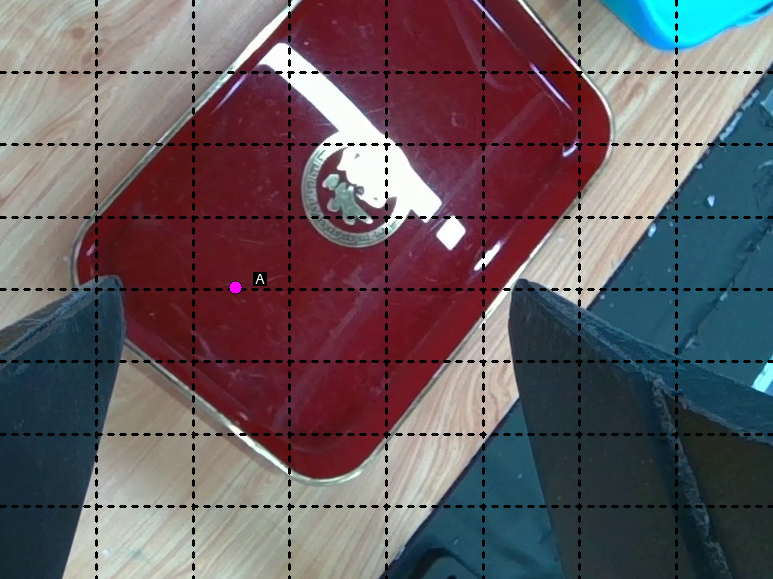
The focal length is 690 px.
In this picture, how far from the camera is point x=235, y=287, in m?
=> 0.312
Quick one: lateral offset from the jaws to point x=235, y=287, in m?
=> left by 0.038
